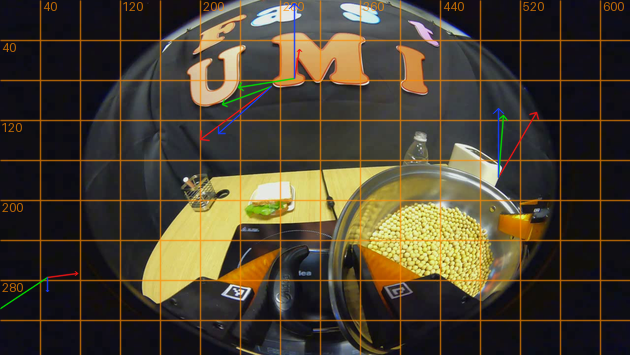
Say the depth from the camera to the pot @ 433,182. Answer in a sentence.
Along the camera's viewing axis, the pot @ 433,182 is 191 mm out.

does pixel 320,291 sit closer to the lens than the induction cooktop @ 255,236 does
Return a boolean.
true

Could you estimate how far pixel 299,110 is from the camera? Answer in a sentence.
Along the camera's viewing axis, pixel 299,110 is 502 mm out.

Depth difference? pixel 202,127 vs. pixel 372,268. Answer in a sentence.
Compared with pixel 372,268, pixel 202,127 is farther from the lens by 422 mm.

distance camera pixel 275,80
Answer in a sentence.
In camera coordinates, pixel 275,80 has a depth of 427 mm.

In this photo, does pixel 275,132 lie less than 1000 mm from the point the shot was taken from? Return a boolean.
true

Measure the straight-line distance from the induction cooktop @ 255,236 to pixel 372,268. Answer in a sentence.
Going straight from the induction cooktop @ 255,236 to pixel 372,268 covers 240 mm.

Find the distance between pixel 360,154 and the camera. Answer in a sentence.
The distance between the lens and pixel 360,154 is 596 mm.

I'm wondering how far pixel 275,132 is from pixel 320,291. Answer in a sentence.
From pixel 320,291 to pixel 275,132 it is 559 mm.

